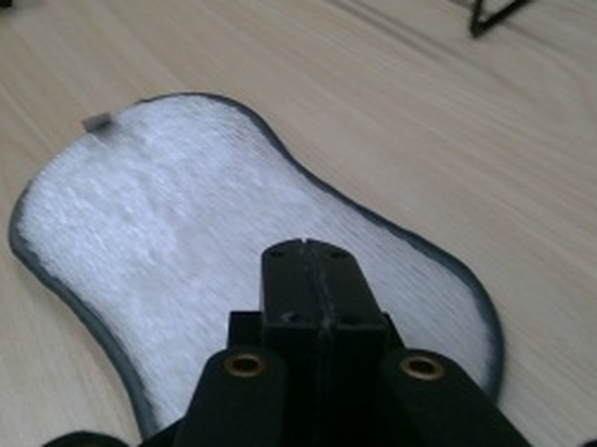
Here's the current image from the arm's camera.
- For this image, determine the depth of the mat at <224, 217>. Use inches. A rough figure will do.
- 7 inches
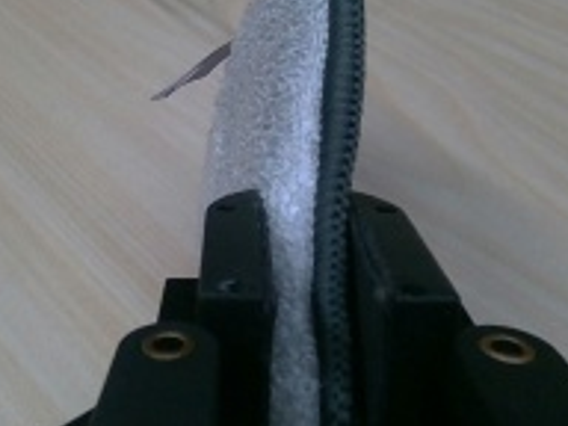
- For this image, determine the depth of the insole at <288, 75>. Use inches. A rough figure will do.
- 5 inches
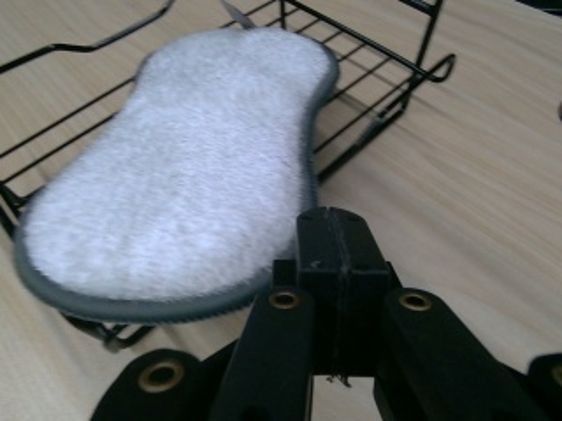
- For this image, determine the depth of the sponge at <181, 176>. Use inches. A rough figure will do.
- 5 inches
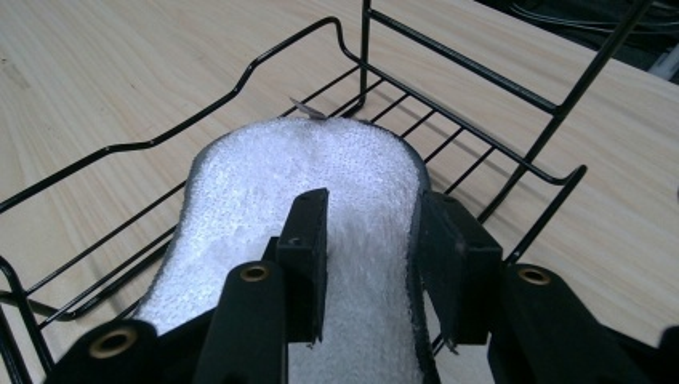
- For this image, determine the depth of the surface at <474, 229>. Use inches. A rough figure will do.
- 3 inches
